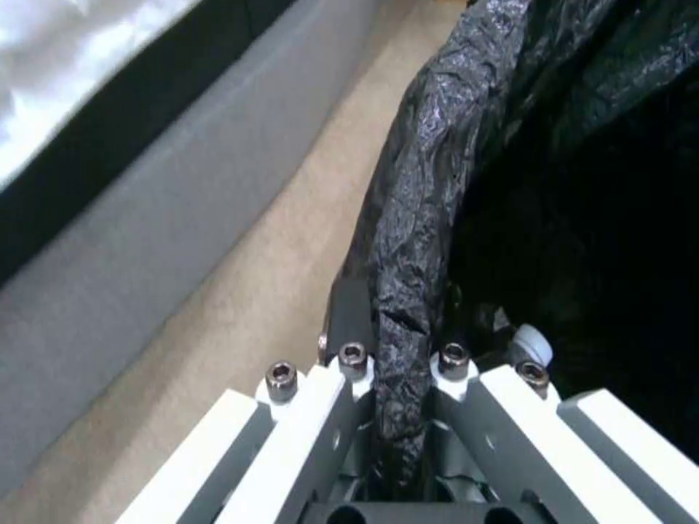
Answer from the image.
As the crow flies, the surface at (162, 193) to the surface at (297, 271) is 8.1 in.
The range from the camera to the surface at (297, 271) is 22.1 in.
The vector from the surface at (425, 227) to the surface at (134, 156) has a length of 16.3 in.
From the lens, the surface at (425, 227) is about 4.3 in away.
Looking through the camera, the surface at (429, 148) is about 4.4 in away.
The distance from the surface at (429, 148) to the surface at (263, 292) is 18.3 in.
